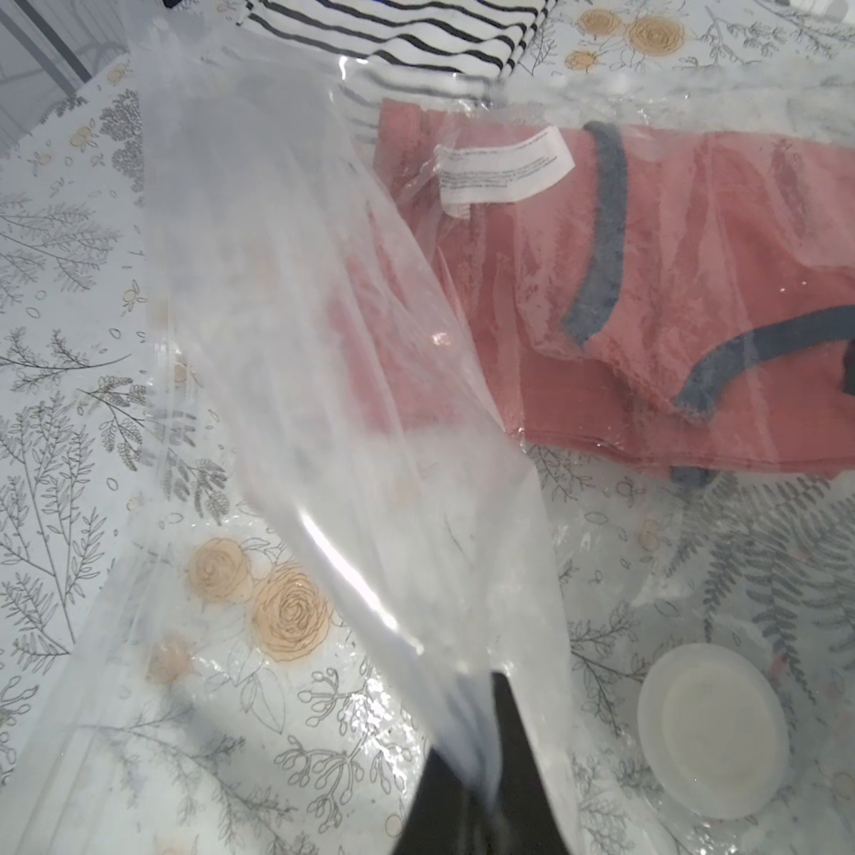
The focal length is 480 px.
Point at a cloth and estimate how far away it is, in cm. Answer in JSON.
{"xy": [515, 256], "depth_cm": 24.5}
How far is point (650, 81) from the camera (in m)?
0.32
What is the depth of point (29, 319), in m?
0.27
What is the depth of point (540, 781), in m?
0.07
